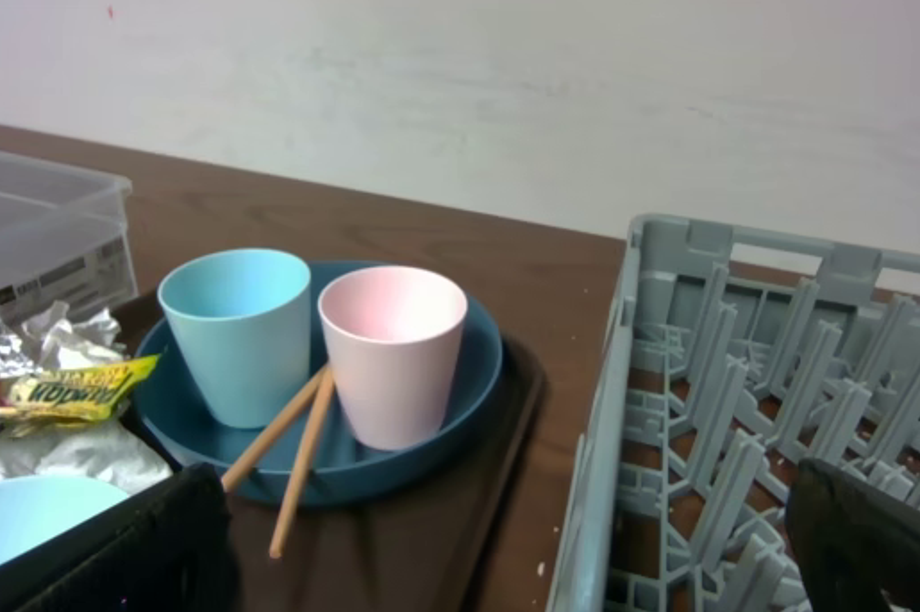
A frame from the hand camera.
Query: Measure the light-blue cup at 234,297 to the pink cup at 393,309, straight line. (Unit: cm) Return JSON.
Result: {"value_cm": 9.3}
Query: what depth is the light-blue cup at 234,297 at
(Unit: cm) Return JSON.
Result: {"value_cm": 33.2}
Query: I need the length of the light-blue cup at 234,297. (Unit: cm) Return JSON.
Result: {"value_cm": 9.9}
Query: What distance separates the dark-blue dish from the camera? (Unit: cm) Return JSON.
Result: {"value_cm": 26.6}
